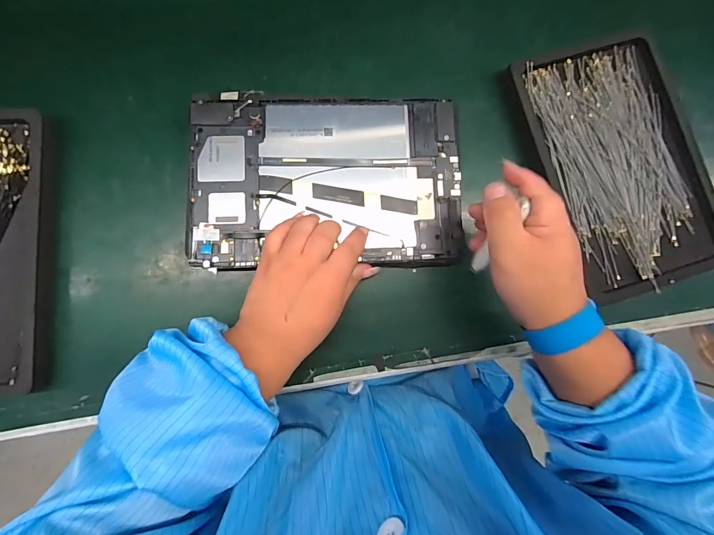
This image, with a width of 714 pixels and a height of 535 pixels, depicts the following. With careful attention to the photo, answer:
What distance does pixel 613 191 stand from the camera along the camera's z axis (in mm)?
360

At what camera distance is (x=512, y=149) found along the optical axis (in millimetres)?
367

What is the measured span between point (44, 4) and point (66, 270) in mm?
292

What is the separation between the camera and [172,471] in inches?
8.61

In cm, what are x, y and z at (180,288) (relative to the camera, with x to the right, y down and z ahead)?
(-16.2, 1.8, 33.4)

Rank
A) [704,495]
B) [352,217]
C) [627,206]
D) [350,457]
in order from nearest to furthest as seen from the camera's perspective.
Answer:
[704,495] → [350,457] → [352,217] → [627,206]

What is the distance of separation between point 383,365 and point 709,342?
763mm

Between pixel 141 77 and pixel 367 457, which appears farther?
pixel 141 77

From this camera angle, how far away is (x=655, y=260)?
14.18 inches

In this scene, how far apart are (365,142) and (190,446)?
270 mm

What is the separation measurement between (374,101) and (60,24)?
1.127 feet

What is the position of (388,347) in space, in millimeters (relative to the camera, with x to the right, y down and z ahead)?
(30, 76, 353)

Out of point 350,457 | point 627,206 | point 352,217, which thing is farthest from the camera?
point 627,206

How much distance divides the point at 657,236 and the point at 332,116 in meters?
0.34

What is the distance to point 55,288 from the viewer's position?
32.9cm

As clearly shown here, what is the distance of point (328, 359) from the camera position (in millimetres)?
347

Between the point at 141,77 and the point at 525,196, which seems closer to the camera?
the point at 525,196

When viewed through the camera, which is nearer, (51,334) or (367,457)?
(367,457)

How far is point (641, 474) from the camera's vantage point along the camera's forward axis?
0.24 metres

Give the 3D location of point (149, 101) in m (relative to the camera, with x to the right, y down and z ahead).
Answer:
(-0.202, -0.161, 0.342)

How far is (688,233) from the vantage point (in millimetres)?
367

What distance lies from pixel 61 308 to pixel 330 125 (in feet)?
0.99

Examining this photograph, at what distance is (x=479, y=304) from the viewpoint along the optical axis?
14.22 inches
